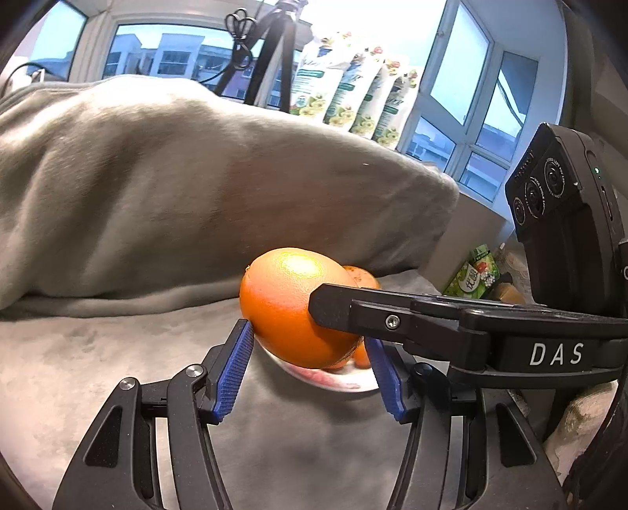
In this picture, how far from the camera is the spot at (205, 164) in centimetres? 15.7 cm.
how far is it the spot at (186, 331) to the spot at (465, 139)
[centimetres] 210.7 cm.
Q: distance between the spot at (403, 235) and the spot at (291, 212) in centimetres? 21.0 cm.
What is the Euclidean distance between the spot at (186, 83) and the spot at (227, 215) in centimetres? 12.7 cm.
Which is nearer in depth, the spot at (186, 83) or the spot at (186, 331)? The spot at (186, 83).
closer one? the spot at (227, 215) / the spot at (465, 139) The spot at (227, 215).
